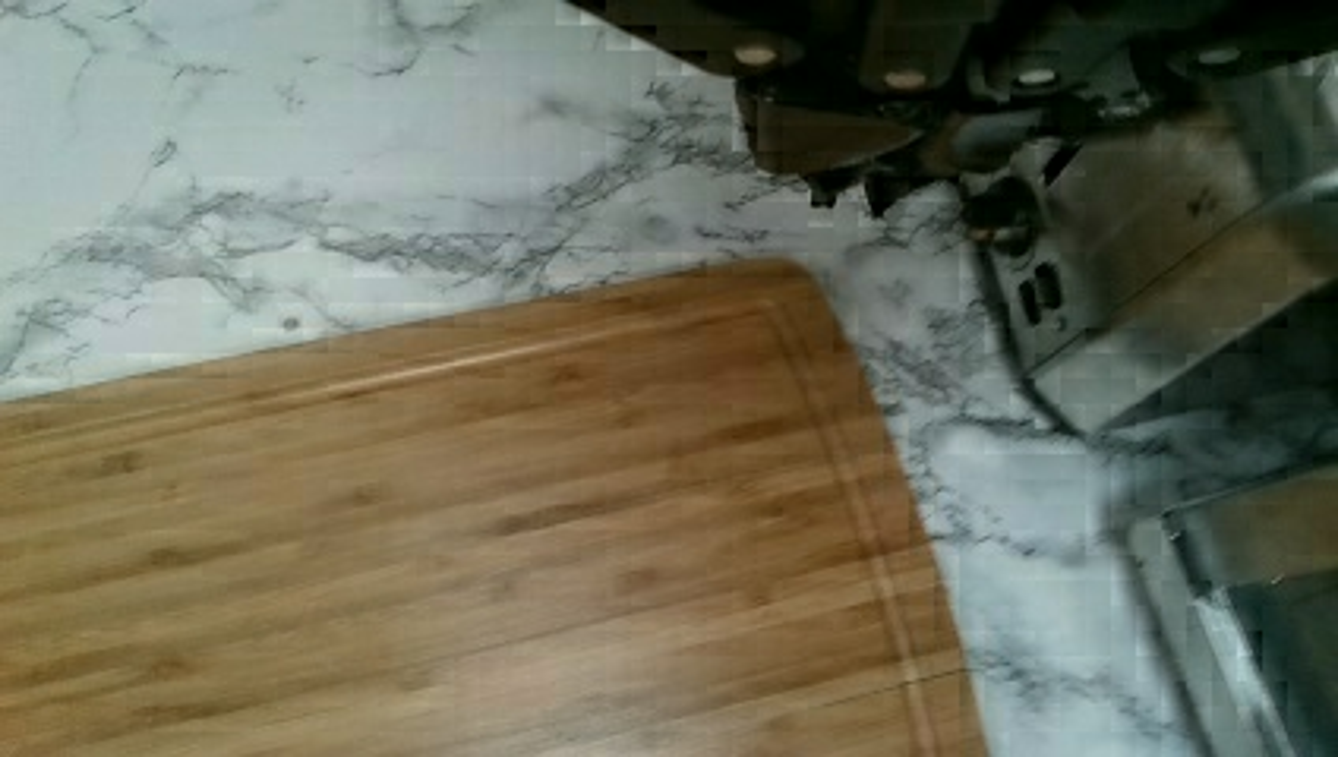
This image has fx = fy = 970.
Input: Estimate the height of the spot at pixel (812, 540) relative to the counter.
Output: ~17 mm
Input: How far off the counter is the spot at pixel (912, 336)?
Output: ~0 mm
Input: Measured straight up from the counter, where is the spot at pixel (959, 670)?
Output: ~16 mm
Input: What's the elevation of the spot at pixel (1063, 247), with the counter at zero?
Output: ~79 mm
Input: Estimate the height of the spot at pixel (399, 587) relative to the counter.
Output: ~19 mm
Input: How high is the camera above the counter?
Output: ~374 mm
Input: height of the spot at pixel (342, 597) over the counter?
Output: ~19 mm
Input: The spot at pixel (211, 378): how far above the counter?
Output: ~18 mm
